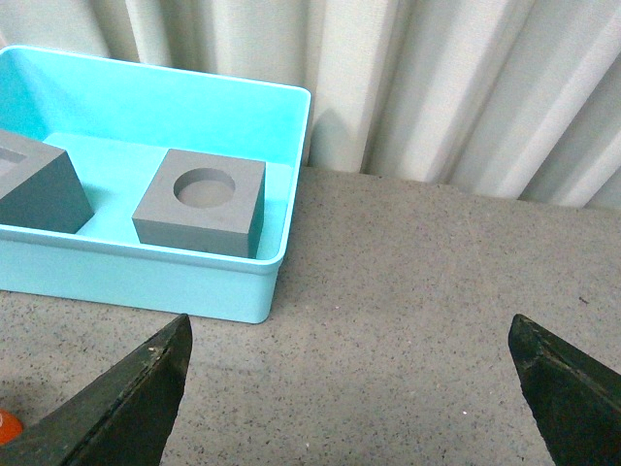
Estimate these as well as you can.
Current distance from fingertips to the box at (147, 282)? around 22.6 centimetres
